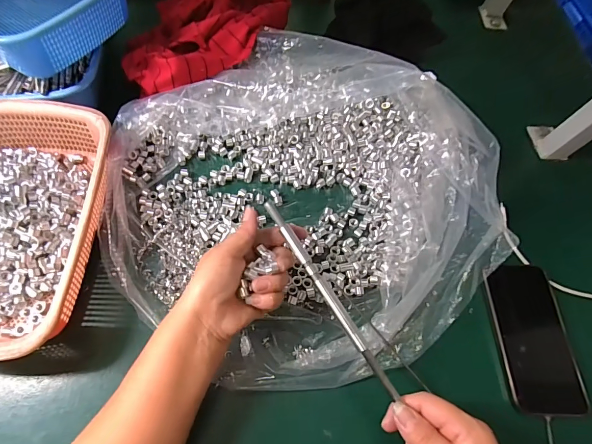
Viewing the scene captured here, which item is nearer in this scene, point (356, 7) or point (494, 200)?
point (494, 200)

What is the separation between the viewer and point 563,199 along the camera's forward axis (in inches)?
24.95

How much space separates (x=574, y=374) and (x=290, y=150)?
41.2 cm

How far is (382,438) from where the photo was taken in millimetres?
360

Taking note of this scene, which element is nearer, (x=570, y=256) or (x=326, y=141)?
(x=326, y=141)

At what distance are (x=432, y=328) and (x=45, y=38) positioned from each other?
0.535 metres

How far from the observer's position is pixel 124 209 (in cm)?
40.8

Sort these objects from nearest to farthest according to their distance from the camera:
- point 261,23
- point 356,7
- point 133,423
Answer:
point 133,423 < point 261,23 < point 356,7

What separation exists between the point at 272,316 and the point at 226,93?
317 millimetres

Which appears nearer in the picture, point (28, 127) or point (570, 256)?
point (28, 127)

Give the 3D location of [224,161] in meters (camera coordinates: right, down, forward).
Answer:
(-0.103, -0.086, 0.485)

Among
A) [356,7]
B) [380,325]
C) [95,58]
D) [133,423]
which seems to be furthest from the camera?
[356,7]

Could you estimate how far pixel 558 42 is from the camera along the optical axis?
0.664 meters

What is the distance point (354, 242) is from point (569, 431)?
15.73 inches

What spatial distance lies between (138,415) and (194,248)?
0.605ft

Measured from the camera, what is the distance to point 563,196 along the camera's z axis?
635mm

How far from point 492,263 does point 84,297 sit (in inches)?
18.23

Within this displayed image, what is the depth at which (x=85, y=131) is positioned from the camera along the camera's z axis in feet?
1.359

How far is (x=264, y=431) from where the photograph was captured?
0.343m

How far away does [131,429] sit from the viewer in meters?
0.265

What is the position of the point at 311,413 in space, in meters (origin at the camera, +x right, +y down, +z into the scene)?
(0.014, 0.196, 0.360)

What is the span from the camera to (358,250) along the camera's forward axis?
1.436 ft

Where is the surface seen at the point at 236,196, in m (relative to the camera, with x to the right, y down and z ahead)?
(-0.079, -0.034, 0.452)
